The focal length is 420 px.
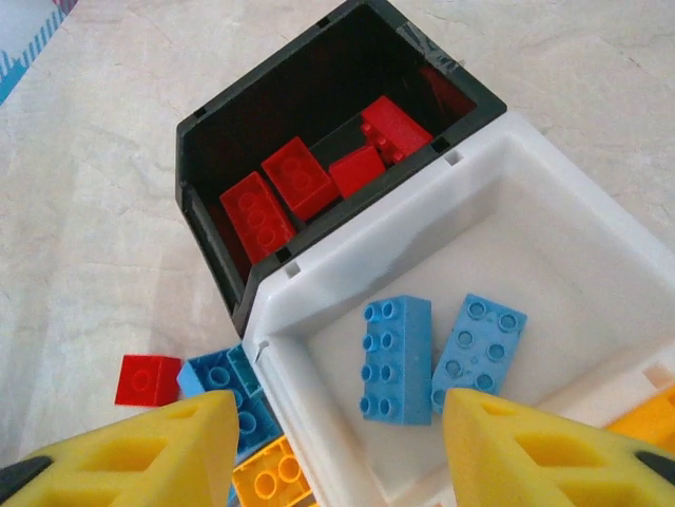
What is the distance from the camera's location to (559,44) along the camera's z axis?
277mm

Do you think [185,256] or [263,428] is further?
[185,256]

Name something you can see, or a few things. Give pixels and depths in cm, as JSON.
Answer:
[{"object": "white bin", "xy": [317, 269], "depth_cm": 19.2}]

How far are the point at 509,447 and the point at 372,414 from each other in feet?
0.513

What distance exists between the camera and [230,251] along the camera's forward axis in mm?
253

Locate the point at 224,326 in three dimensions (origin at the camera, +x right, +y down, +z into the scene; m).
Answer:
(-0.074, 0.049, 0.284)

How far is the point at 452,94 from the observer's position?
0.208m

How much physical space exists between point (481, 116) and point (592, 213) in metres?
0.064

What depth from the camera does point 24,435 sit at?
30.4cm

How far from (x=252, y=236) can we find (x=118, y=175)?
0.574 feet

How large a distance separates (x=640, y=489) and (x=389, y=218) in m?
0.143

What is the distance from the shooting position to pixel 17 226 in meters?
0.384

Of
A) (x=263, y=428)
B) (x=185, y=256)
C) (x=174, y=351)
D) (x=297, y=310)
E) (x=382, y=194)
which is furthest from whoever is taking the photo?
(x=185, y=256)

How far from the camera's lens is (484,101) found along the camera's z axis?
192 millimetres

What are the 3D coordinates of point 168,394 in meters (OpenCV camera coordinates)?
(-0.105, 0.089, 0.264)

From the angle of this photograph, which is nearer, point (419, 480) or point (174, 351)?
point (419, 480)

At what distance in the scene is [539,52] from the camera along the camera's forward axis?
27.9 cm

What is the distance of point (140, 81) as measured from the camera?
399 mm
